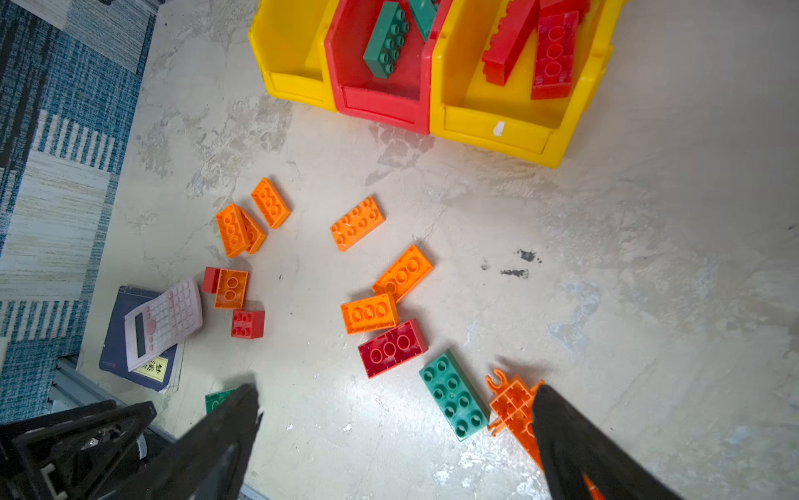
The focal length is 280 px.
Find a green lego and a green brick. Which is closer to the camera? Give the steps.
Green lego: at (389, 32), depth ≈ 31.0 cm
Green brick: at (456, 396), depth ≈ 25.0 cm
Depths: 25.0 < 31.0
Answer: green brick
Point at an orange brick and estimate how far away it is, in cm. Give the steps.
Pixel: (364, 217)
Opposite edges: (335, 240), (378, 207)
Apparent size = sqrt((378 - 335)^2 + (240 - 207)^2) = 54 px
Real size ≈ 6.1 cm
Distance = focal length * real size / apparent size = 280 * 6.1 / 54 = 31.6 cm
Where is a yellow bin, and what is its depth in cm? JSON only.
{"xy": [481, 113], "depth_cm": 24.4}
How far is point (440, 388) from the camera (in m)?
0.252
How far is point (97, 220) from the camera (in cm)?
58.6
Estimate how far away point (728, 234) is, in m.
0.210
